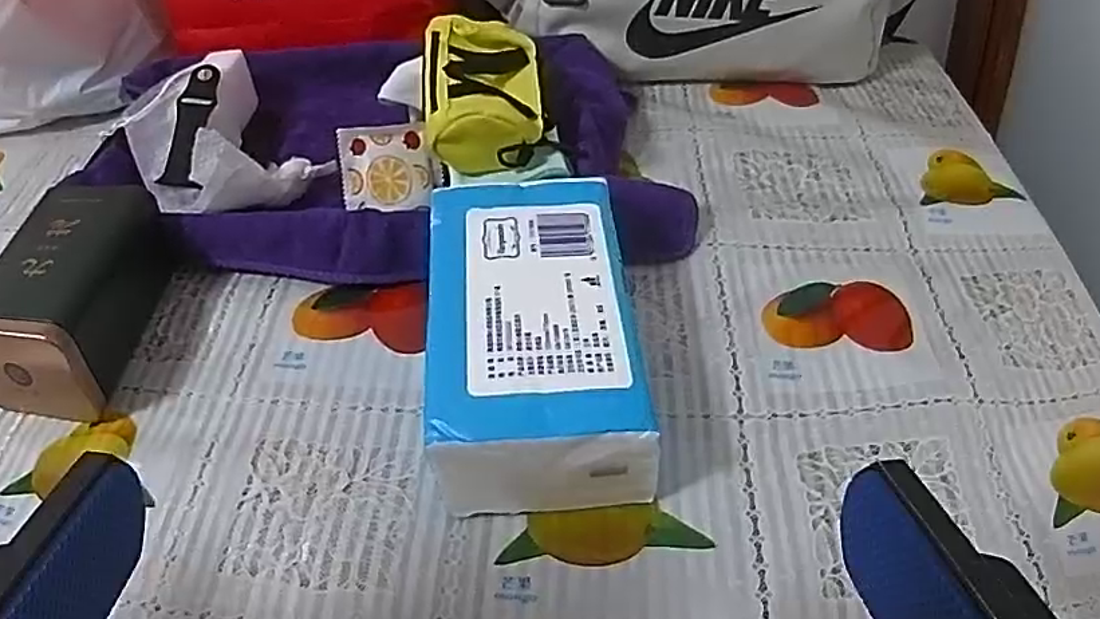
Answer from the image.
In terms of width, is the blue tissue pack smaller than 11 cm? Yes.
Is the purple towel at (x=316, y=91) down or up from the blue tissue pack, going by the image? Up.
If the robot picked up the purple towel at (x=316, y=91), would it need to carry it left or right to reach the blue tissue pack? Right.
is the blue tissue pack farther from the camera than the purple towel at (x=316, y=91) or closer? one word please Closer.
